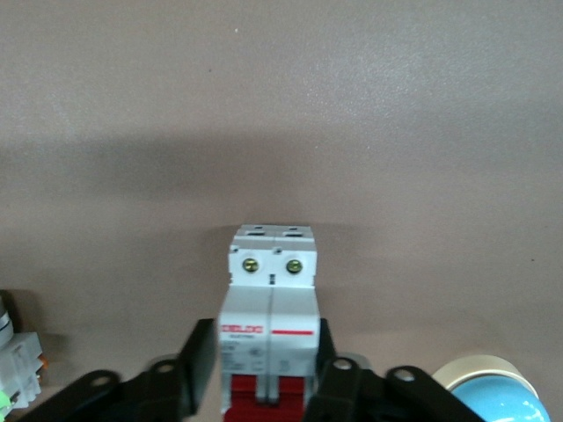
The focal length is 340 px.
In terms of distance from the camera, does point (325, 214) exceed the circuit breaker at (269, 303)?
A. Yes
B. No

A. Yes

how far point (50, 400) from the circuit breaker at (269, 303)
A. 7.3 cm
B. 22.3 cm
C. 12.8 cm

A. 7.3 cm

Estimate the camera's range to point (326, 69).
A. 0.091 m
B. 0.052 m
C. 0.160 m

C. 0.160 m

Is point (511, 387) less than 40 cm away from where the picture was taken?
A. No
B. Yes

B. Yes

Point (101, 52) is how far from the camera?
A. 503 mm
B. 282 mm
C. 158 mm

C. 158 mm

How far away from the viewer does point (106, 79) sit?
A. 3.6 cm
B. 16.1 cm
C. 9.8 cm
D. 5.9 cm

B. 16.1 cm

